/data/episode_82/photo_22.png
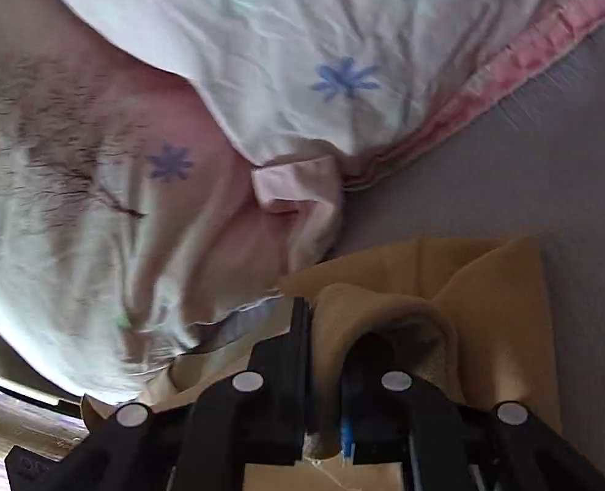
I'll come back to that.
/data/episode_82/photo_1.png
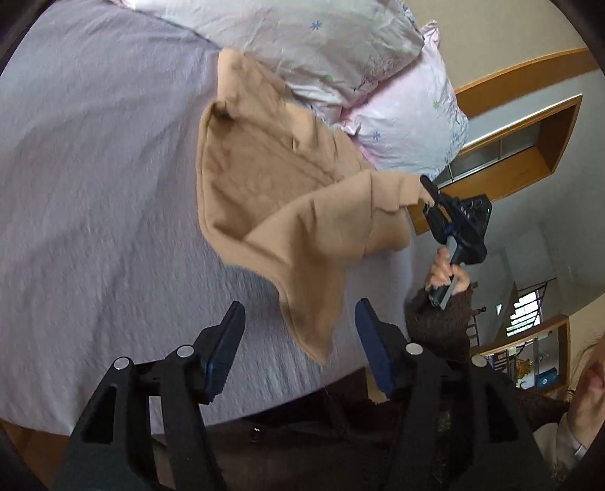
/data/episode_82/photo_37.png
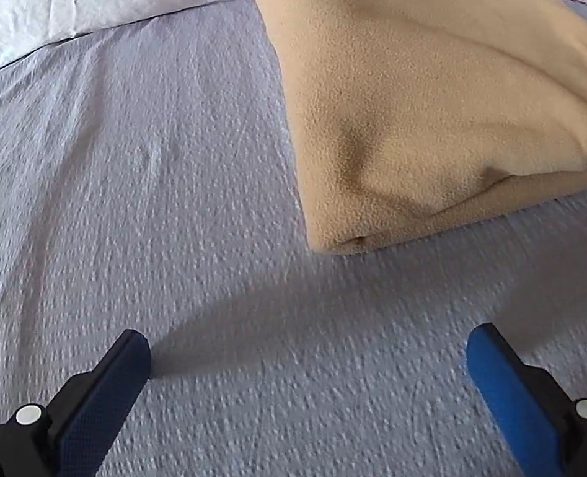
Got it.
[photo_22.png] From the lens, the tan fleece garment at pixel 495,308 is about ten centimetres away.
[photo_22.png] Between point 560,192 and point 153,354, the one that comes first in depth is point 560,192.
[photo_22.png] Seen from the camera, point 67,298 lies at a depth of twenty-five centimetres.
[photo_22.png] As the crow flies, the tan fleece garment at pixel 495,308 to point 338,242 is twelve centimetres.
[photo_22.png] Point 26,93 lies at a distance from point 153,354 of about twenty-three centimetres.
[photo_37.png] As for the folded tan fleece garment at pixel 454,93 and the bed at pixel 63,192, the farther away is the bed.
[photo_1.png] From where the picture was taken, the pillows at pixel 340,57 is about thirty-one centimetres away.
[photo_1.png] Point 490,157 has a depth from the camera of one hundred fifty-six centimetres.
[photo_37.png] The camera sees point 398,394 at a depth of ten centimetres.
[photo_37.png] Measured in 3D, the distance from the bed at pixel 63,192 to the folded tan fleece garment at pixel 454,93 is seventeen centimetres.
